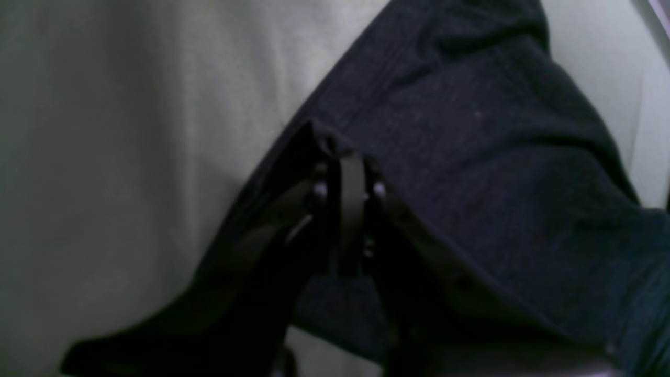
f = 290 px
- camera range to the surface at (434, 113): 8.2 in
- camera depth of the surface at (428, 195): 7.8 in
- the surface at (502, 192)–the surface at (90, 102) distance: 10.5 in
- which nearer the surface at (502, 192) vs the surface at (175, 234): the surface at (175, 234)
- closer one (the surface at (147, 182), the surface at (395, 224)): the surface at (395, 224)
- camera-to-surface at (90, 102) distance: 5.5 in
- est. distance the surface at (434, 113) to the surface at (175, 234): 7.3 in
